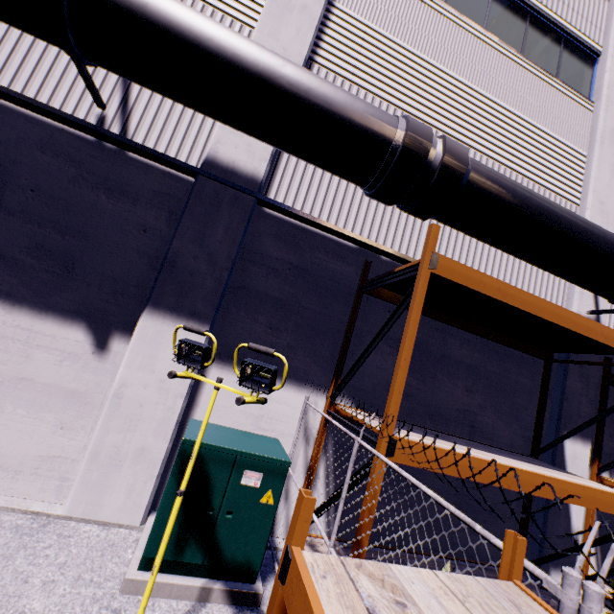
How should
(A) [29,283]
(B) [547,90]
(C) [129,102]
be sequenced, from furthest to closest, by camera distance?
(B) [547,90] > (C) [129,102] > (A) [29,283]

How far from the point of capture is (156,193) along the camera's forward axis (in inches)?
188

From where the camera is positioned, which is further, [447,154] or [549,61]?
[549,61]

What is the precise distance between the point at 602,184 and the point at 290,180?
299 inches

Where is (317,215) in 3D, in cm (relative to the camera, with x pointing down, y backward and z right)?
(-163, -546, 18)

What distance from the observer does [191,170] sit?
185 inches

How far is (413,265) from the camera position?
4.14m

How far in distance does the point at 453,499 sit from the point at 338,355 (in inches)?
136

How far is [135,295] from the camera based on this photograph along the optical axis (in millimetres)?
4547

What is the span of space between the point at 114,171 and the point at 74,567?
5024 mm

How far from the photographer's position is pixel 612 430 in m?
6.89

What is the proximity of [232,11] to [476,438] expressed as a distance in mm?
9003

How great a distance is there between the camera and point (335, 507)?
504 centimetres

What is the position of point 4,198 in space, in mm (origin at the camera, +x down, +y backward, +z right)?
(-1498, -4223, -4163)

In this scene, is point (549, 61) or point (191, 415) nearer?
point (191, 415)

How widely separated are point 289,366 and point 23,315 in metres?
3.76

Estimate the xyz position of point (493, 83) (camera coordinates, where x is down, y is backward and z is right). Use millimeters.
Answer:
(-5038, -6934, 4214)

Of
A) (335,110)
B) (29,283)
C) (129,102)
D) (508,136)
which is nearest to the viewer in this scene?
(335,110)

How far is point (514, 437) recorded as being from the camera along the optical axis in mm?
6148

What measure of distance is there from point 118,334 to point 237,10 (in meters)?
5.92

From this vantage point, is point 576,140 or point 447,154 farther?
point 576,140

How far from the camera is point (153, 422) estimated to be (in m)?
4.26

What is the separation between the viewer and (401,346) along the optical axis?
3547 millimetres
